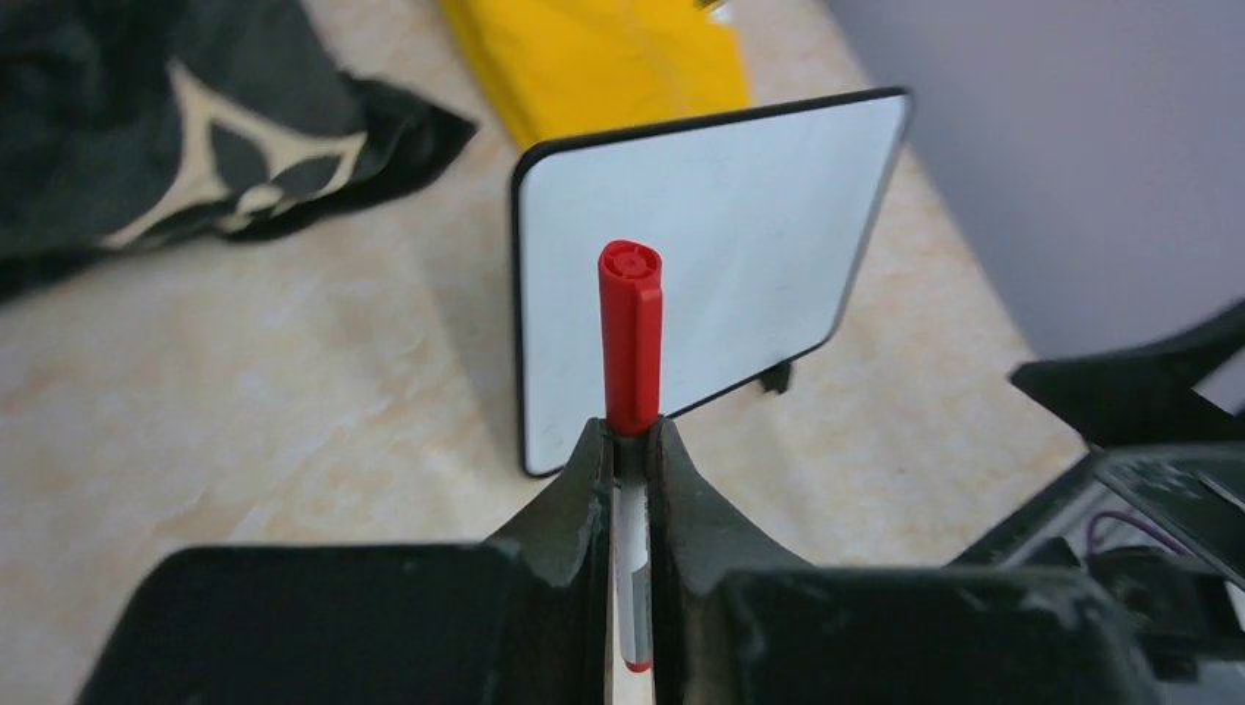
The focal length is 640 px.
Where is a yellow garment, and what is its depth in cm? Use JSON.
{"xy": [585, 65], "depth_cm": 51.4}
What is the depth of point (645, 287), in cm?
11.6
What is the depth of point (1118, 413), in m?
0.323
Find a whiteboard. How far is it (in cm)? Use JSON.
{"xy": [740, 190], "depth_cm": 35.7}
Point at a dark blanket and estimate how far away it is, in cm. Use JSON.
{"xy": [193, 128], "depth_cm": 29.5}
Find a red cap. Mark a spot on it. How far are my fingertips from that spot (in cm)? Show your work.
Where the fingertips would meet: pixel (633, 435), depth: about 14.9 cm
Red cap: pixel (629, 265), depth: about 11.8 cm
Ahead = object depth - fingertip depth = 11.8 - 14.9 = -3.1 cm
Right of the fingertips: about -0.1 cm
Down from the fingertips: about -3.6 cm
Distance = sqrt(ahead^2 + right^2 + down^2) = sqrt((-3.1)^2 + (-0.1)^2 + (-3.6)^2) = 4.8 cm
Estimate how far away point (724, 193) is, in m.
0.350
